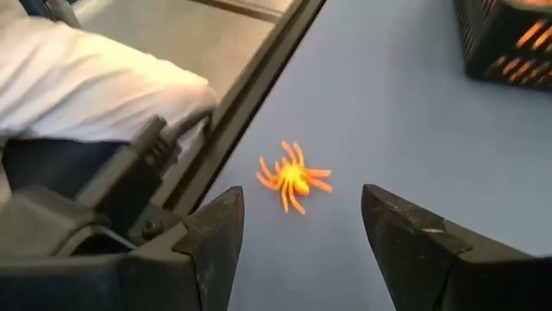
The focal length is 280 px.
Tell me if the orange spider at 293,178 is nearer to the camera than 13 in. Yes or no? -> yes
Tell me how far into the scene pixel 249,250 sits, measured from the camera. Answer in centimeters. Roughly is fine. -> About 12 cm from the camera.
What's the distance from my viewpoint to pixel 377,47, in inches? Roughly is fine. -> Roughly 7 in.
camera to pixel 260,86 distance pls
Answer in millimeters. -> Close to 168 mm.
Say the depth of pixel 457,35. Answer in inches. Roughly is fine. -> Pixel 457,35 sits about 8 in away.
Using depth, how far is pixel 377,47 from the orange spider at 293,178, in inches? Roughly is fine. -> About 5 in, straight-line.
